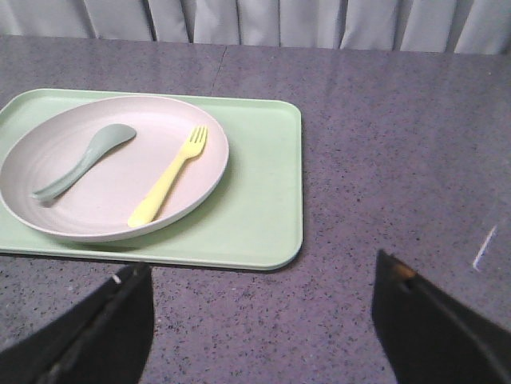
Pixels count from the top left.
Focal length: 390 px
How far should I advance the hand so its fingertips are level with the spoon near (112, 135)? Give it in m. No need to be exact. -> 0.34m
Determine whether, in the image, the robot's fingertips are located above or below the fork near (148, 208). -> below
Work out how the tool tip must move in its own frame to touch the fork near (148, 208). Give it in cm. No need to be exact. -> left by 11cm, then down by 9cm, then forward by 25cm
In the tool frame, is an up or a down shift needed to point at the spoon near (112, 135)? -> down
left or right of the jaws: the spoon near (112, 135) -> left
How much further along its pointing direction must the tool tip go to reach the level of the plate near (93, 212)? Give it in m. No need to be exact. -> 0.25m
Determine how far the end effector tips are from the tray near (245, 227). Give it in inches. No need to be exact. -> 10in
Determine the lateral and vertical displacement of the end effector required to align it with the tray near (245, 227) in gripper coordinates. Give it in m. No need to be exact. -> left by 0.01m, then down by 0.10m
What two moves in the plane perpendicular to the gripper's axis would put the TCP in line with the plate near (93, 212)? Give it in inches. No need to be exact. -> left by 6in, then down by 4in
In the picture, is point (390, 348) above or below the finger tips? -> below
